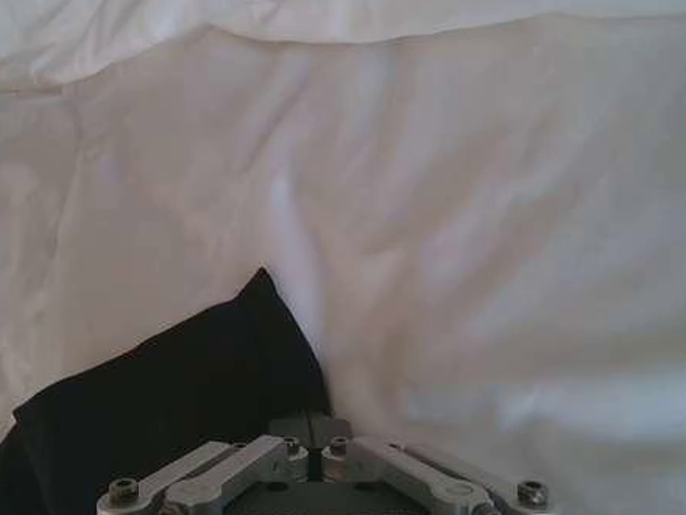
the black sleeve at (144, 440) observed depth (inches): 9
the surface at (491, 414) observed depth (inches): 7
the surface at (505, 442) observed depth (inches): 7
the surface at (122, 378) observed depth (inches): 10
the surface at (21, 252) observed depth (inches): 18
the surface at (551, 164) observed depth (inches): 8
